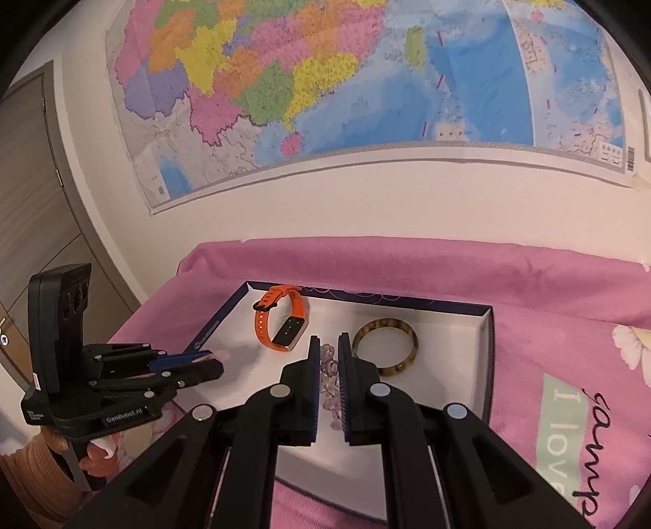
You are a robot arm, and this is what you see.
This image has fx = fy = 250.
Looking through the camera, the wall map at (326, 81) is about 0.205 m away.
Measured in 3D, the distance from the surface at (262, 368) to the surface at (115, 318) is 1.288 m.
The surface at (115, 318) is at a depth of 0.969 m.
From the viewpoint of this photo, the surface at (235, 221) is 0.414 m away.
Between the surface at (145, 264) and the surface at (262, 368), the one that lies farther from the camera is the surface at (145, 264).
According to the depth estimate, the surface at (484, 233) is 0.240 m from the camera.
